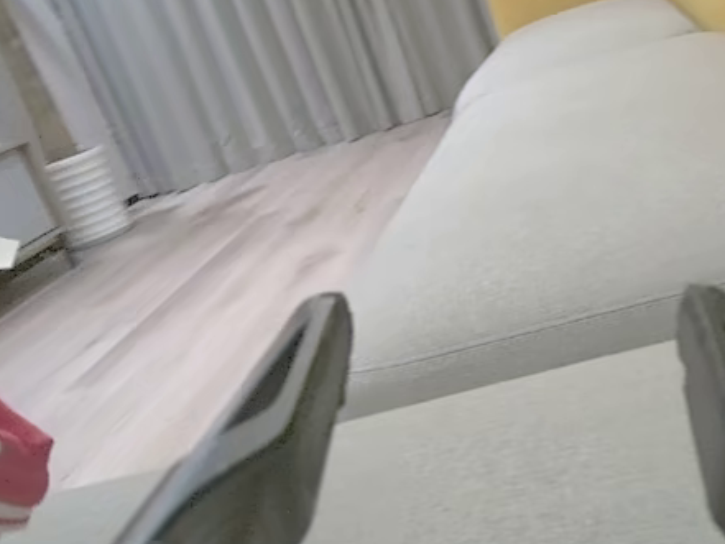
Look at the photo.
How far away from the viewer does the grey cushions at 637,171 sit? No need to be exact. approximately 0.7 m
Find which of point 660,48 and point 137,18 lies farther from the camera. point 137,18
ok so point 46,306 and point 267,173, which one is further away from the camera in this shot point 267,173
Please report the distance between the lens and point 51,365. No need to be exact. approximately 2.1 m
